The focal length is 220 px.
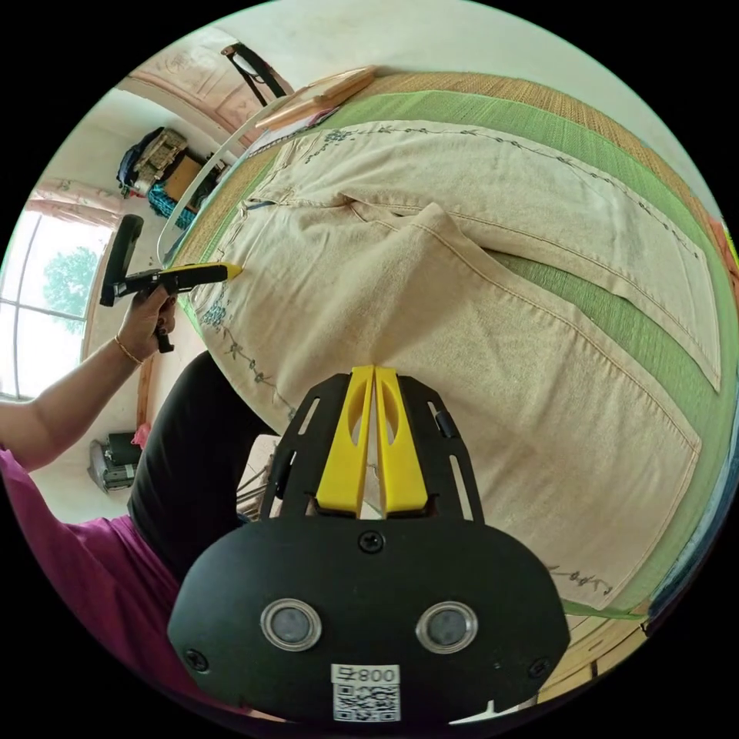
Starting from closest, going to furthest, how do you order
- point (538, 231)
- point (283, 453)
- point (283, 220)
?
point (283, 453)
point (538, 231)
point (283, 220)

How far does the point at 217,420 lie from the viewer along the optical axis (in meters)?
0.270

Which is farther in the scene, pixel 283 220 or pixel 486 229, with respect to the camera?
pixel 283 220

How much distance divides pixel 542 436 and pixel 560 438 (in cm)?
1.5

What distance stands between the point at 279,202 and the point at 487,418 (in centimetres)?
38.0

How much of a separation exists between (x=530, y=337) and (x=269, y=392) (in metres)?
0.241

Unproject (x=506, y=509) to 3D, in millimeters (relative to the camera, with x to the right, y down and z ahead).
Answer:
(101, 100, 129)

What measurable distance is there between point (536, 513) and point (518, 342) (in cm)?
13.3

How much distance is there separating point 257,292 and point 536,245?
0.976 feet

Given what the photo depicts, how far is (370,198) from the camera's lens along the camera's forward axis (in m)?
0.177

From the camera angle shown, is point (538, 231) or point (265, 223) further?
point (265, 223)

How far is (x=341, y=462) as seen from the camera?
2.76 inches

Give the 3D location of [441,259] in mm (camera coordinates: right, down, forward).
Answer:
(54, -94, 154)

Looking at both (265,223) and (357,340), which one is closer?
(357,340)

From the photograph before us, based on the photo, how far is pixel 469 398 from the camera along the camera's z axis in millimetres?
148

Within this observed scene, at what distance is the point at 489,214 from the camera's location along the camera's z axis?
0.474ft

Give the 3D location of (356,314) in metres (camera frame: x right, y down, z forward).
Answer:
(-0.015, -0.054, 0.180)

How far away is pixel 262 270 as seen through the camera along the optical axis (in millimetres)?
236

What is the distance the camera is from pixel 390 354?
17.0cm

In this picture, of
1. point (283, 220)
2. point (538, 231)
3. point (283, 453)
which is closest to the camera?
point (283, 453)

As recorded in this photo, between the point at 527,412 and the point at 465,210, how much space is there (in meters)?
0.178

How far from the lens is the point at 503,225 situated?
14.0 cm

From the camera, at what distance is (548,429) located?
12.5 cm
